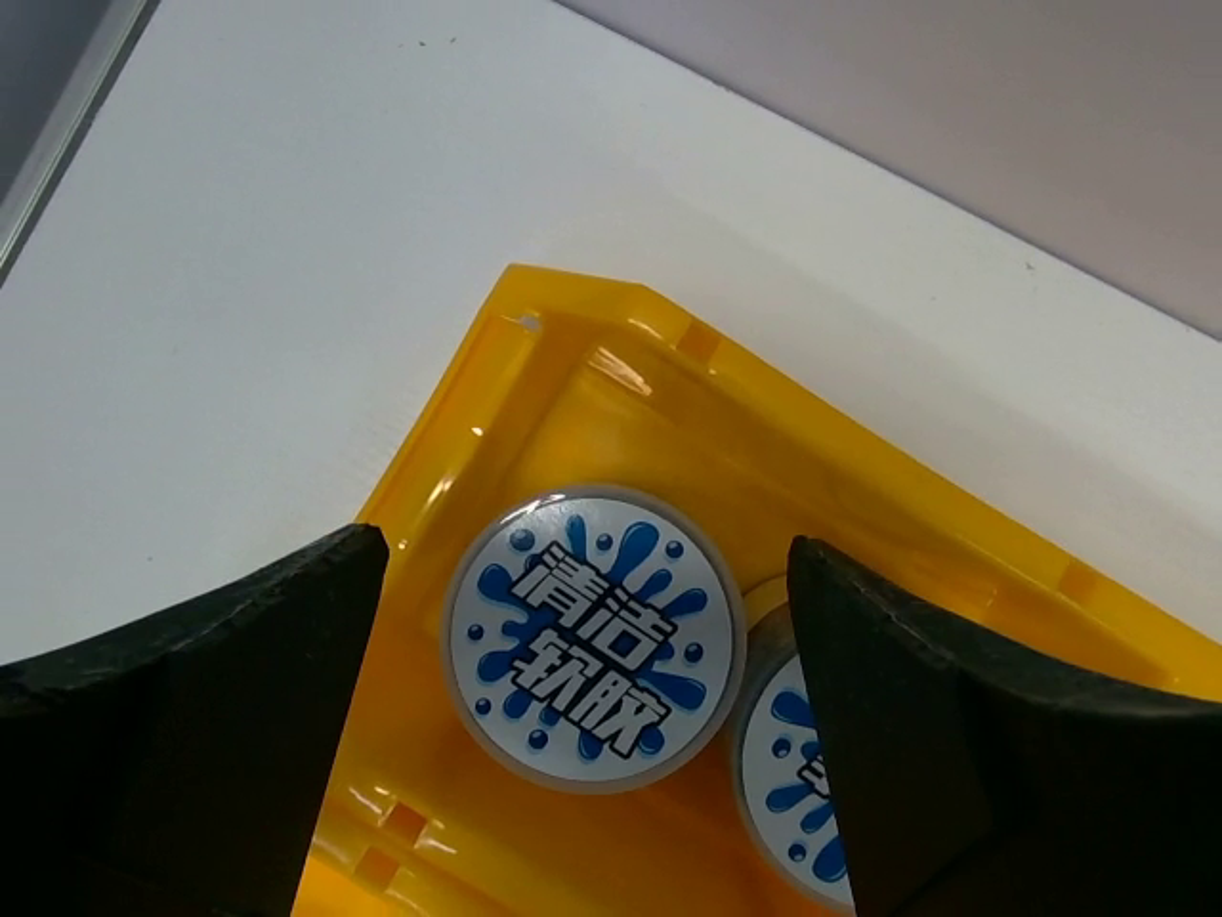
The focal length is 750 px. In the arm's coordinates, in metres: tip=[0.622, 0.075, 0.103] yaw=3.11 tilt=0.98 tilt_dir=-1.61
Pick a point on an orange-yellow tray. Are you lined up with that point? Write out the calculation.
Orange-yellow tray: at (583, 381)
Where the gripper would land if lowered straight down: (581, 548)
Gap right in the image ≈ -0.003 m
Gap up in the image ≈ 0.049 m
Image right, in the arm's axes = (cos(yaw), sin(yaw)) = (cos(3.11), sin(3.11)) = (-1.000, 0.032)
Image up, in the arm's axes = (-sin(yaw), cos(yaw)) = (-0.032, -1.000)
Move = gap right × image right + gap up × image up = -0.003 × (-1.000, 0.032) + 0.049 × (-0.032, -1.000) = (0.001, -0.049) m
Target = tip + move = (0.622, 0.075) + (0.001, -0.049) = (0.623, 0.026) m
Length of the move = √(0.001² + (-0.049)²) = 0.049 m
Lined up (within 0.02 m)? 0.049 ≥ 0.02, so no
